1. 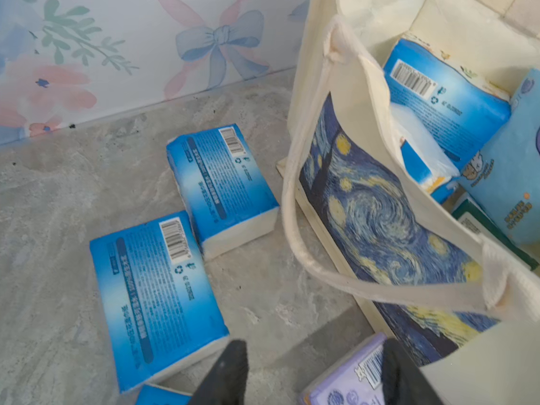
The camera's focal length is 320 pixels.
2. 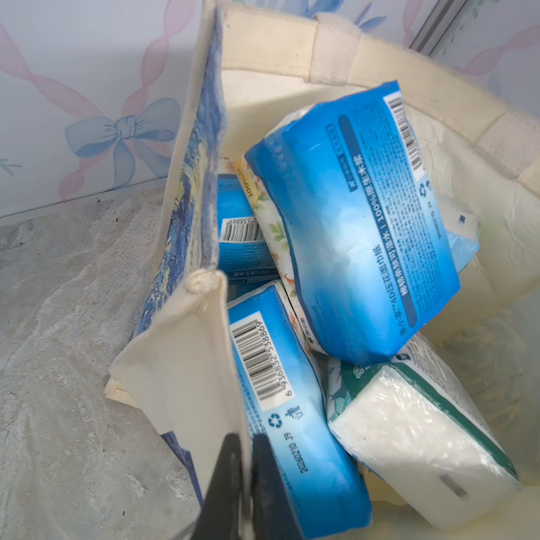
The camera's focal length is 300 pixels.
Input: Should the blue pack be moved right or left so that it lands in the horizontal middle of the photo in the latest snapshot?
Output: left
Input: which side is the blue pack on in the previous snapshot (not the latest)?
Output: left
